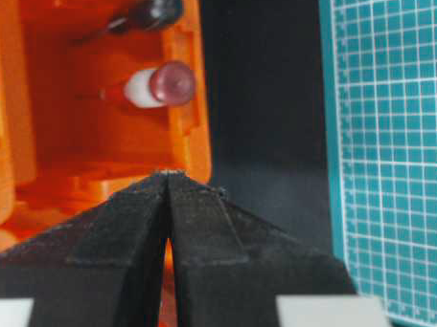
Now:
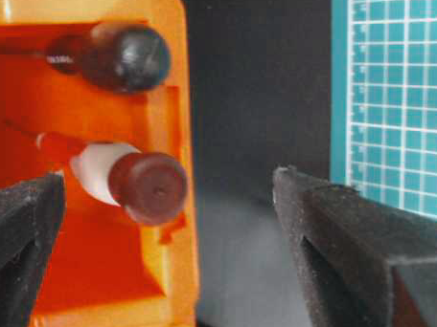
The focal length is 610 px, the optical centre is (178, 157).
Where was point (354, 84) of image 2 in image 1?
[338, 55]
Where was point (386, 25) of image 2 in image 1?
[357, 7]
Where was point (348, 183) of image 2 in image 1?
[339, 133]
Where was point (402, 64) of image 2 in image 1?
[371, 35]
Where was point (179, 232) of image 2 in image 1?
[195, 129]
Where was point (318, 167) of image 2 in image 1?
[317, 125]
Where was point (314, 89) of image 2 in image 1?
[310, 64]
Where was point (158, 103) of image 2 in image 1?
[180, 43]
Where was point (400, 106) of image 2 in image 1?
[371, 67]
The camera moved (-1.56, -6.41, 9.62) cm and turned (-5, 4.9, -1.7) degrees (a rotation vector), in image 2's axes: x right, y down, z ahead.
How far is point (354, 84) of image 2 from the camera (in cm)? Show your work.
Match in image 1: (338, 55)
Lens distortion: small
Corrected for the turn = (338, 55) rotated by (5, -4.9, 1.7) degrees = (289, 6)
Parallax in y = 6 − 84 = -78 px
Pixels from centre = 6 − 157 = -151 px
Depth = (focal length × move down − pixels from centre × move ahead) ÷ parallax = (610 × (-6.41) − (-151) × 9.62) ÷ (-78) = (-3910.1 − (-1452.62)) ÷ (-78) = -2457.48 ÷ (-78) = 31.5 cm
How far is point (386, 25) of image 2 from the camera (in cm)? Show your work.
Match in image 1: (357, 7)
Lens distortion: small
Corrected for the turn = (357, 7) rotated by (5, -4.9, 1.7) degrees = (310, -42)
Parallax in x = 310 − 386 = -76 px
Pixels from centre = 310 − 178 = 132 px
Depth = (focal length × move right − pixels from centre × move ahead) ÷ parallax = (610 × (-1.56) − 132 × 9.62) ÷ (-76) = (-951.6 − 1269.84) ÷ (-76) = -2221.44 ÷ (-76) = 29.2 cm
